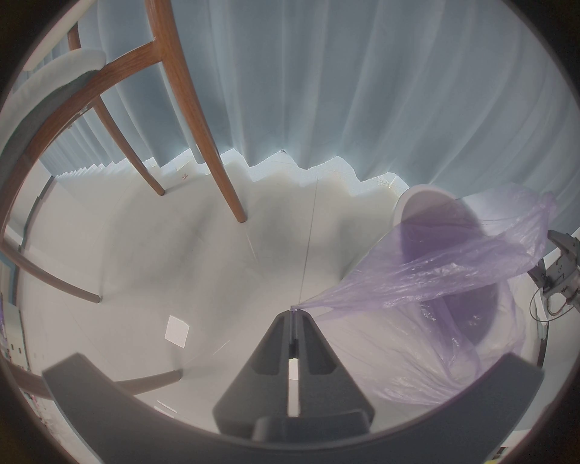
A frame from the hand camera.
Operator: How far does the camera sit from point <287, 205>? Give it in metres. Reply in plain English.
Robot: I'd say 0.438m.
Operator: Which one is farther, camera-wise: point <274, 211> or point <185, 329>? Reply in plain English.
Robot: Farther: point <274, 211>
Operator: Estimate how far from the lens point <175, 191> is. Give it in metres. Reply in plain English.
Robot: That's 0.462m.
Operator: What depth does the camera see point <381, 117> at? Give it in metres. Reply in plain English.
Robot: Roughly 0.285m.
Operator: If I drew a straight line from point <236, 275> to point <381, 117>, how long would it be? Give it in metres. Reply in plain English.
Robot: Straight line: 0.511m.
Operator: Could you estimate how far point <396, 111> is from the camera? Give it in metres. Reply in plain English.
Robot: Estimated at 0.240m.
